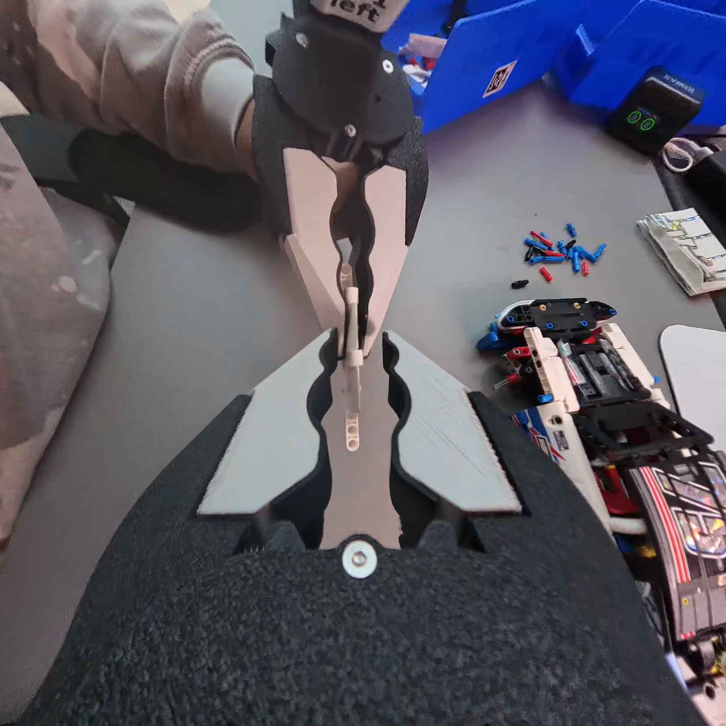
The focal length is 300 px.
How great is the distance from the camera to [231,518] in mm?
62

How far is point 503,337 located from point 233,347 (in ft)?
0.71

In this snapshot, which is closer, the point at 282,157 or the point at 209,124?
the point at 282,157

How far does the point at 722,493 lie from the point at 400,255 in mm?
225

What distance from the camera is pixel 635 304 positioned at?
0.31m

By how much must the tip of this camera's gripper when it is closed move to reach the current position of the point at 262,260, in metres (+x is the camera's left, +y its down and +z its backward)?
(0.085, -0.073, -0.107)

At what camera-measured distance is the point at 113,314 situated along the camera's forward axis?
0.23 metres

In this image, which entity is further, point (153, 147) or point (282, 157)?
point (153, 147)

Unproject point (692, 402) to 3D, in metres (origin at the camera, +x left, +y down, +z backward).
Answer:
(-0.295, 0.035, -0.273)

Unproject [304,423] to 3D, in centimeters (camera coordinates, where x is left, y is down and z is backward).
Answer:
(1.6, 1.7, -8.4)

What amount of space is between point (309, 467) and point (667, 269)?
1.483 ft

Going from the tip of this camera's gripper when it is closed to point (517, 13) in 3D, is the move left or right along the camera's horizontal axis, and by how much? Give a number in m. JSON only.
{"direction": "right", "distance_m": 0.140}

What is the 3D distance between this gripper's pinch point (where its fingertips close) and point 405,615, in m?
0.12

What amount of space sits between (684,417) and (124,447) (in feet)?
1.45

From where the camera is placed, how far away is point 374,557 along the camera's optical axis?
52 mm

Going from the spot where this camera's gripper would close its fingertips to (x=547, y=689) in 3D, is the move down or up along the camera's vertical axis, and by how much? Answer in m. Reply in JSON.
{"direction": "down", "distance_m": 0.056}

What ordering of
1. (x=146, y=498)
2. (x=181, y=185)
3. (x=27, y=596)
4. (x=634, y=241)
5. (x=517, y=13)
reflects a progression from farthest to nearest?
1. (x=634, y=241)
2. (x=517, y=13)
3. (x=181, y=185)
4. (x=27, y=596)
5. (x=146, y=498)

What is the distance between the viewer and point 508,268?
29.9cm

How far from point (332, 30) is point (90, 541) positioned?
0.991 feet

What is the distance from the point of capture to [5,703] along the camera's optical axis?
0.492 ft

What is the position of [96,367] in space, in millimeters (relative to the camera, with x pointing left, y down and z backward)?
(184, 3, -211)

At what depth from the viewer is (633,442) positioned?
20.8 centimetres

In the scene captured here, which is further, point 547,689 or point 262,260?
point 262,260

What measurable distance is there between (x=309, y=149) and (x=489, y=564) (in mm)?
174

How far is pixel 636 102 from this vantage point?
0.37m

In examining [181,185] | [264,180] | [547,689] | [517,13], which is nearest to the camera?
[547,689]

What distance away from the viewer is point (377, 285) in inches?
6.21
